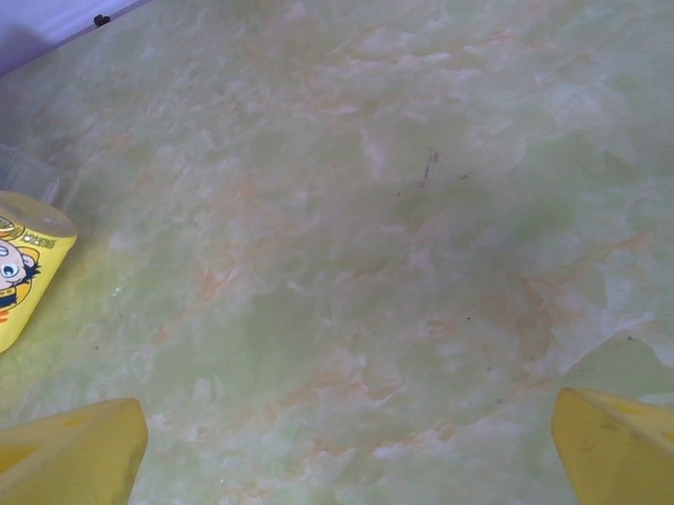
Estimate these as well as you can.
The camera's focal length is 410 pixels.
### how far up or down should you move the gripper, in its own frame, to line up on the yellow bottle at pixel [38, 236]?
down by 44 mm

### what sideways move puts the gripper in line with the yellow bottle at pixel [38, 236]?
left by 229 mm

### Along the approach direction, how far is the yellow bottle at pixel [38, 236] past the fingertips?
213 mm

